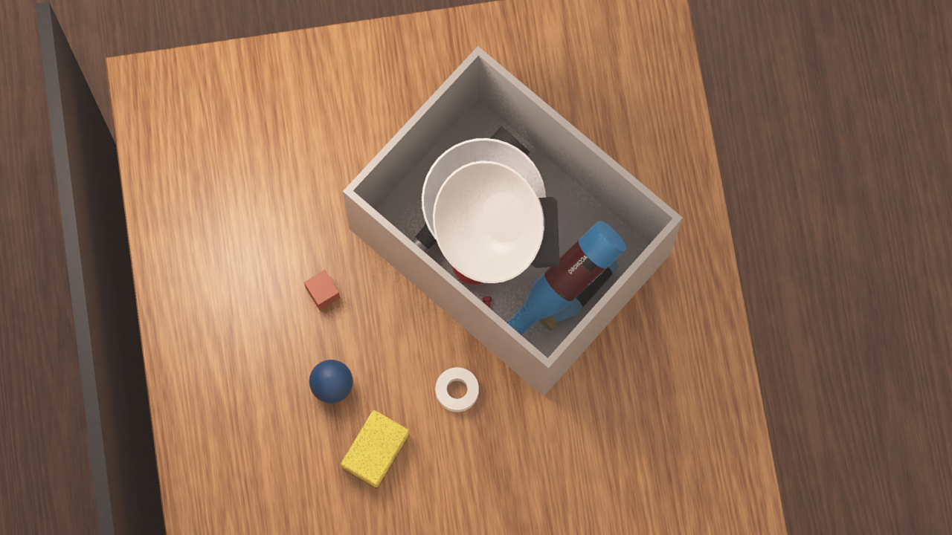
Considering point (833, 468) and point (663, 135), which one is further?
point (833, 468)

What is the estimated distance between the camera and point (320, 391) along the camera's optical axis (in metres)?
3.79

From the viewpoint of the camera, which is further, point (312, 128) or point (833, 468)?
point (833, 468)

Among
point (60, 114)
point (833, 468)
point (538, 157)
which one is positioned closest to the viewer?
point (60, 114)

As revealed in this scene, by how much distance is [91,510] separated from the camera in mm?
4594

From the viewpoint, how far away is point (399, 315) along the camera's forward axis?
388.0 centimetres

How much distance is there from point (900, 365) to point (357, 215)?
4.396 ft

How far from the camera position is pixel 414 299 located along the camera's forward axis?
3886 mm

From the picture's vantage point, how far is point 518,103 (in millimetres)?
3806

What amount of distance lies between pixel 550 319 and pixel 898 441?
106.4 centimetres

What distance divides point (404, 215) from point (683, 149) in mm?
450

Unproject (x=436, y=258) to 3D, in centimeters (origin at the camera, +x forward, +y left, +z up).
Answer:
(389.9, 6.0, 1.3)

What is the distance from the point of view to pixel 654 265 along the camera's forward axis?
12.590 feet

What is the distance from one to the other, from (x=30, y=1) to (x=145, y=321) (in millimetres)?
1172

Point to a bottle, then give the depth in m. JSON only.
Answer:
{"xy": [570, 276], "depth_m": 3.759}

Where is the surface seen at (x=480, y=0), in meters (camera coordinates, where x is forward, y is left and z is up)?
(4.831, -0.008, 0.513)

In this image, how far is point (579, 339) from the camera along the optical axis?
3697 millimetres

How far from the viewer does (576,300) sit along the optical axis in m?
3.83
